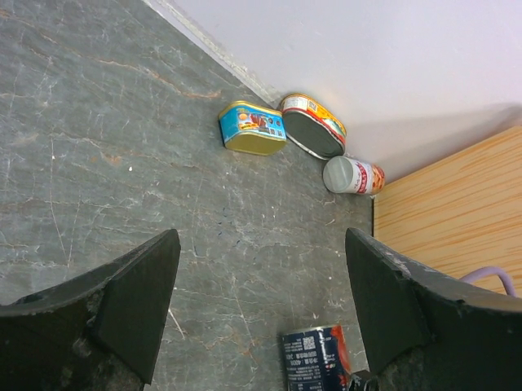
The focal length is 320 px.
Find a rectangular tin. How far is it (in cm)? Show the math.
Location: (253, 128)
Opposite edges: (220, 122), (286, 134)
Span in pixels = √((286 − 220)² + (134 − 122)²) = 67 px
Real span ≈ 9.9 cm
Distance = focal length × real span / span in pixels = 320 × 9.9 / 67 = 47.3 cm
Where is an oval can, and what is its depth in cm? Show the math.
Location: (312, 126)
Opposite edges: (281, 102), (343, 152)
Span in pixels = √((343 − 281)² + (152 − 102)²) = 80 px
Real span ≈ 14.4 cm
Distance = focal length × real span / span in pixels = 320 × 14.4 / 80 = 57.6 cm
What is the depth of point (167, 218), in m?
0.357
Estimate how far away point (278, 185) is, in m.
0.507
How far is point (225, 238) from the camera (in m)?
0.398
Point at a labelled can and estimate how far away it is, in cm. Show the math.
Location: (316, 354)
Opposite edges: (286, 366), (348, 356)
Span in pixels = √((348 − 286)² + (366 − 356)²) = 63 px
Real span ≈ 7.4 cm
Distance = focal length × real span / span in pixels = 320 × 7.4 / 63 = 37.6 cm
